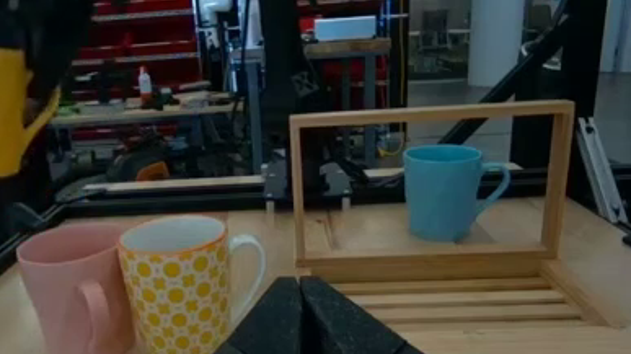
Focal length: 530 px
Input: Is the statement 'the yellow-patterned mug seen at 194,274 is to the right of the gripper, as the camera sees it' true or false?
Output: false
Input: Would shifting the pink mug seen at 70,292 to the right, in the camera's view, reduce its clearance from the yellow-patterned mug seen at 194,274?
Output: yes
